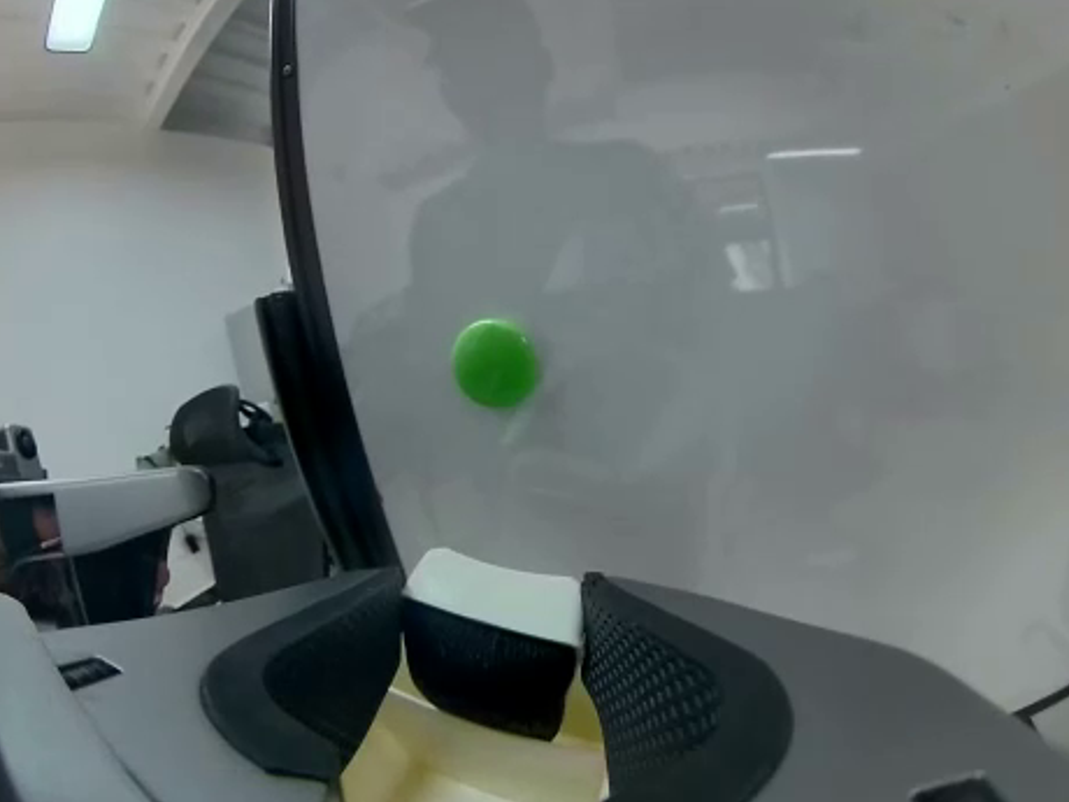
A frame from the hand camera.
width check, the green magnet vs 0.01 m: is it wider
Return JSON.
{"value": true}
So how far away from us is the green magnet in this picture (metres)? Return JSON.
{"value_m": 0.140}
